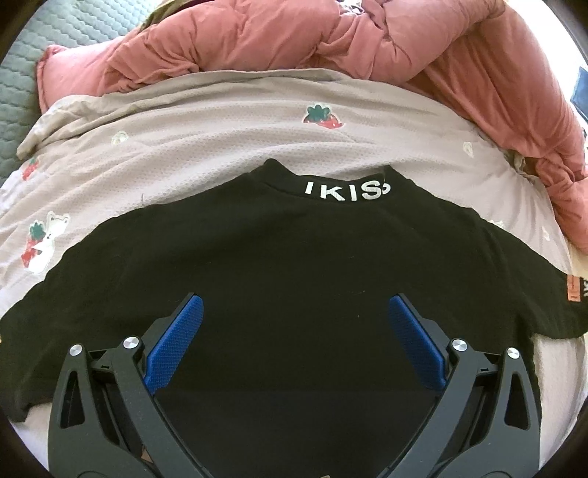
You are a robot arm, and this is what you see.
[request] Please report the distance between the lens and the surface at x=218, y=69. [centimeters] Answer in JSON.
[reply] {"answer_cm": 30.2}
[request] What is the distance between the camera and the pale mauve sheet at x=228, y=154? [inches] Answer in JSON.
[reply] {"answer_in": 8.9}
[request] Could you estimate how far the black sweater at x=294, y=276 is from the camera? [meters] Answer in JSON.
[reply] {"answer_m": 0.155}
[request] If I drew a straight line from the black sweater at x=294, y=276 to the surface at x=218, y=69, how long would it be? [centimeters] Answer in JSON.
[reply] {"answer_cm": 37.3}
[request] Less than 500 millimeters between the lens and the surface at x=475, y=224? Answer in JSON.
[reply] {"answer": true}
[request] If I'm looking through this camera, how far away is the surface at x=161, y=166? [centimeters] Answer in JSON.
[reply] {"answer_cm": 21.0}
